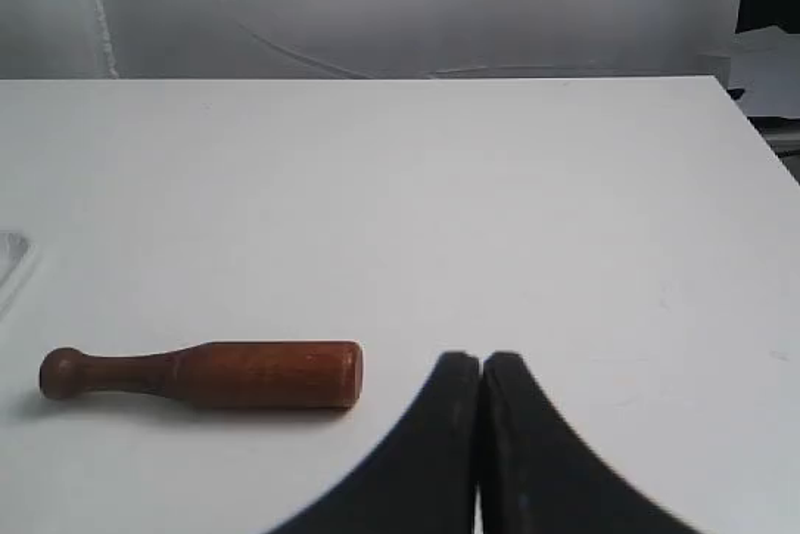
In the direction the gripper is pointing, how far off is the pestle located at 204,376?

Approximately 19.4 cm.

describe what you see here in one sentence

a dark gripper reaches over a white table with a reddish-brown wooden pestle-like tool lying on it, and the edge of a clear or whitish container just shows at the left.

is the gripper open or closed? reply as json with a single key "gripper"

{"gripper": "closed"}

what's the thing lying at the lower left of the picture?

a brown wooden pestle or muddler

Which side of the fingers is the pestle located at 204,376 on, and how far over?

It's 12.2 cm to the left.

